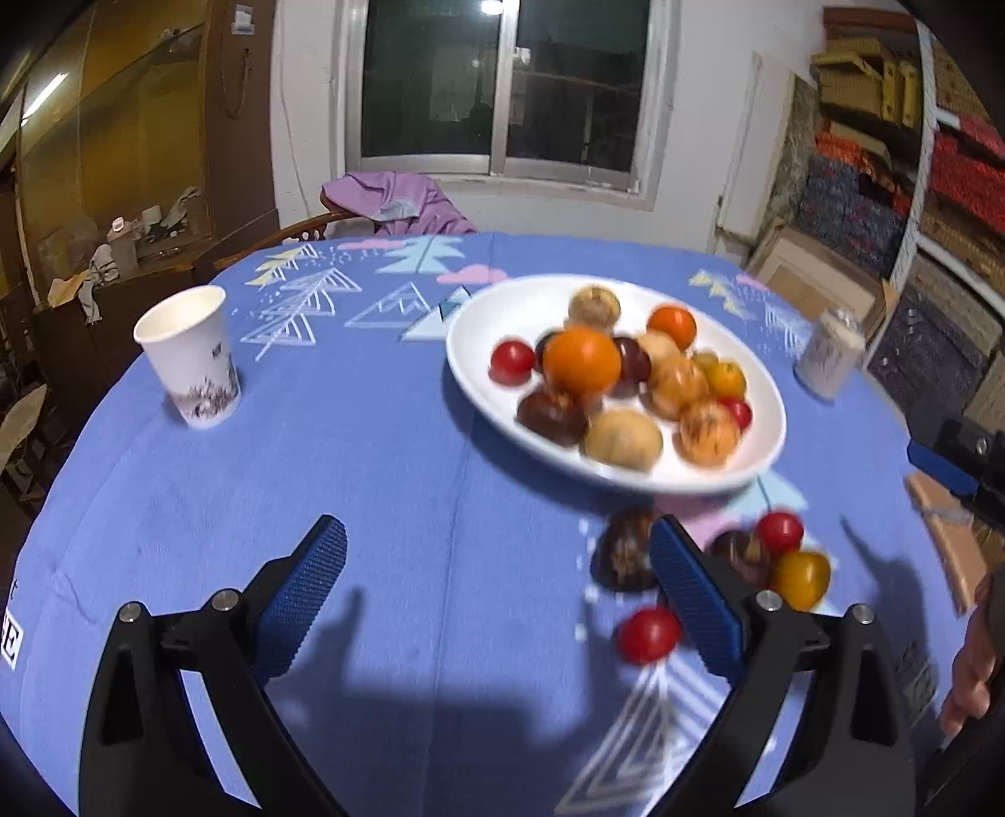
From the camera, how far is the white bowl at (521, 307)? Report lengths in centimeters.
32.7cm
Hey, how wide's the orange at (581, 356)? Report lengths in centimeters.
4.7cm
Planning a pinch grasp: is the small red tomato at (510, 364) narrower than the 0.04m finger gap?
yes
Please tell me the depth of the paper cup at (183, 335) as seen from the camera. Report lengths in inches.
6.7in
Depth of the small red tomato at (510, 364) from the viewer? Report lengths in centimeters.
24.8cm
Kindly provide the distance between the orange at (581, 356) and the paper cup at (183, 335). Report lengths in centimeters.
24.0cm
